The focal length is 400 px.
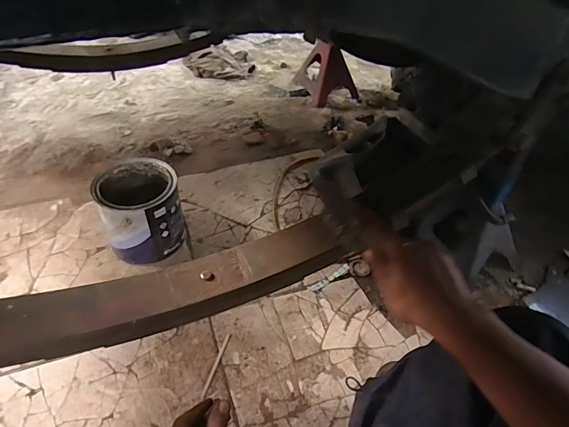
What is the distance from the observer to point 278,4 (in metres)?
0.270

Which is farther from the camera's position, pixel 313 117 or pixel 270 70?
pixel 270 70

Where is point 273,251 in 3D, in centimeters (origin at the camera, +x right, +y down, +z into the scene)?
(-1.4, 4.9, 51.6)

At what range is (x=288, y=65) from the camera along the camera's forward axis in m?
1.384

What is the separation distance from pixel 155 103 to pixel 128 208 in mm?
566

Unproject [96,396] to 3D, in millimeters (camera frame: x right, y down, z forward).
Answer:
(-284, 277, 608)

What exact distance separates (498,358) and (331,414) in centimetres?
33.8

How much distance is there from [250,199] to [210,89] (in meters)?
0.505

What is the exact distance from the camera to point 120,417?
593 mm

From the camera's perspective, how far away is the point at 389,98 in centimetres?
125.2

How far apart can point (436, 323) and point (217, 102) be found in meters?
0.973

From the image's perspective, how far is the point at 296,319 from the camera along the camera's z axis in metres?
0.718

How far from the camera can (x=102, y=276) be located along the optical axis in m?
0.746

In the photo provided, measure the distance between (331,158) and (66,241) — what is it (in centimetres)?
59.0

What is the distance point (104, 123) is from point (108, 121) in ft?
0.038

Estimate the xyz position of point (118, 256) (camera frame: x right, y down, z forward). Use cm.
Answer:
(-31.8, 8.2, 77.3)

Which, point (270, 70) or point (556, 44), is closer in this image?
point (556, 44)

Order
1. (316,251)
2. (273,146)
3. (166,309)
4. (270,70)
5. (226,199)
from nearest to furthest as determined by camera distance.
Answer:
1. (166,309)
2. (316,251)
3. (226,199)
4. (273,146)
5. (270,70)

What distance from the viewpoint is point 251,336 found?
690 mm

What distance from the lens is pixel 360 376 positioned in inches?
25.76

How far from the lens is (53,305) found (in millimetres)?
412

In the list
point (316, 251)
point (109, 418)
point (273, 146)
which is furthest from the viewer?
point (273, 146)

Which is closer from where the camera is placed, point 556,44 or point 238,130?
point 556,44
